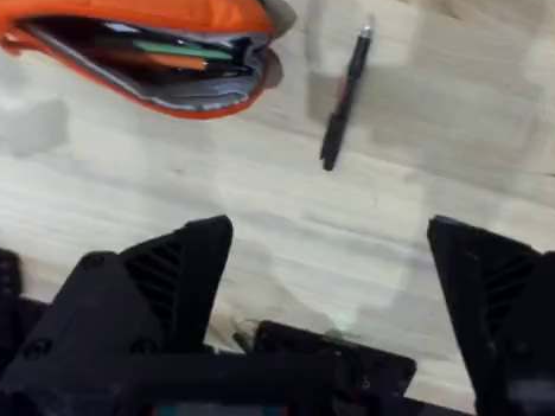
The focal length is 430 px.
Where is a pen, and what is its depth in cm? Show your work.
Position in the image: (345, 97)
Edges: (323, 168), (371, 20)
Apparent size = sqrt((371 - 323)^2 + (168 - 20)^2) = 156 px
Physical size: about 13.9 cm
Distance = focal length * physical size / apparent size = 430 * 13.9 / 156 = 38.3 cm
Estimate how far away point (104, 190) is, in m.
0.464
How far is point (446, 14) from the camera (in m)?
0.353
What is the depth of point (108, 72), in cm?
30.6
